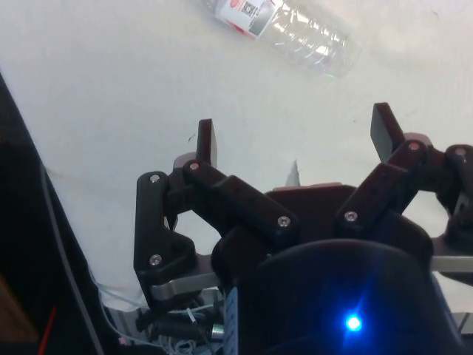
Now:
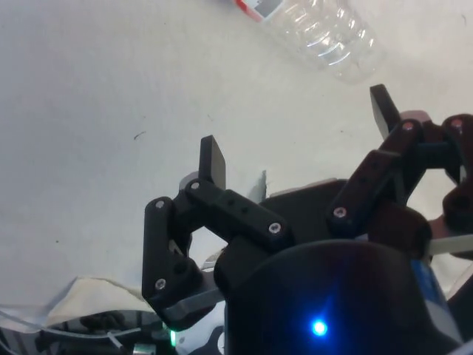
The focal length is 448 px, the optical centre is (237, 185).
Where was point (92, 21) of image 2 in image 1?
[149, 55]
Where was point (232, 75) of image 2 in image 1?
[253, 83]
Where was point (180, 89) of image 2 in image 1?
[217, 98]
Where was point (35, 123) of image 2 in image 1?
[120, 134]
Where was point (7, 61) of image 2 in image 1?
[97, 90]
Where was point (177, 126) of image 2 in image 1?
[218, 127]
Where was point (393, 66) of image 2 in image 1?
[384, 61]
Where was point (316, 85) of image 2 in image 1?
[322, 83]
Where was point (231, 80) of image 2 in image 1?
[253, 86]
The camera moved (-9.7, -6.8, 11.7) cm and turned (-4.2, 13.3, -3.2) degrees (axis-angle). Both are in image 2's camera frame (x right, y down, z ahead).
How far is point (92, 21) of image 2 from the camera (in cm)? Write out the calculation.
Same point in image 1: (149, 55)
Lens distortion: small
With the camera's turn undone = (149, 55) rotated by (4.2, -13.3, 3.2) degrees = (39, -2)
Parallax in x = 39 − 92 = -53 px
Pixels from centre = 39 − 237 = -198 px
Depth = (focal length × move right − pixels from centre × move ahead) ÷ parallax = (448 × (-9.7) − (-198) × 11.7) ÷ (-53) = (-4345.6 − (-2316.6)) ÷ (-53) = -2029 ÷ (-53) = 38.3 cm
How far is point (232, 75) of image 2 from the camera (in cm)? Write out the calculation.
Same point in image 1: (253, 83)
Lens distortion: small
With the camera's turn undone = (253, 83) rotated by (4.2, -13.3, 3.2) degrees = (154, 44)
Parallax in x = 154 − 232 = -78 px
Pixels from centre = 154 − 237 = -83 px
Depth = (focal length × move right − pixels from centre × move ahead) ÷ parallax = (448 × (-9.7) − (-83) × 11.7) ÷ (-78) = (-4345.6 − (-971.1)) ÷ (-78) = -3374.5 ÷ (-78) = 43.3 cm
